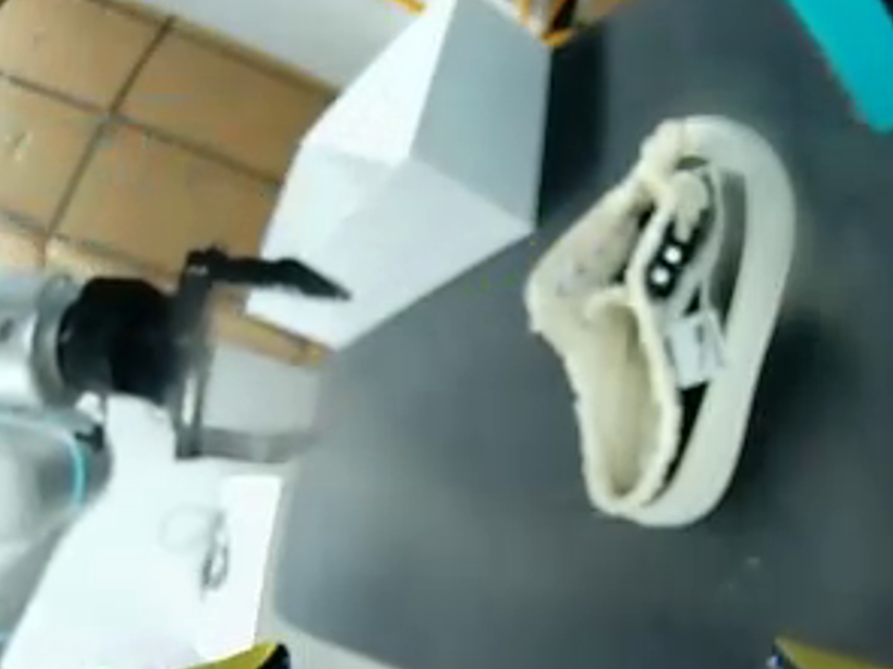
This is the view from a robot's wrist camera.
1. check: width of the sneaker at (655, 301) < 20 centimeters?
Yes.
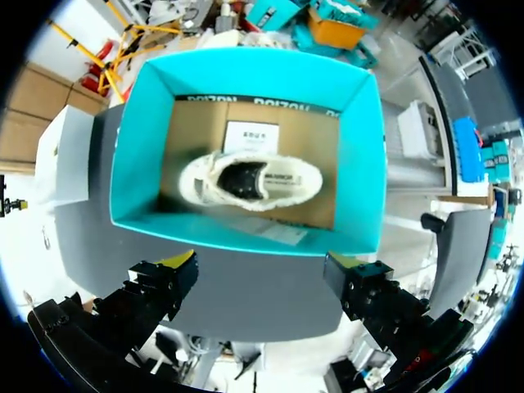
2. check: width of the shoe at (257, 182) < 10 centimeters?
Yes.
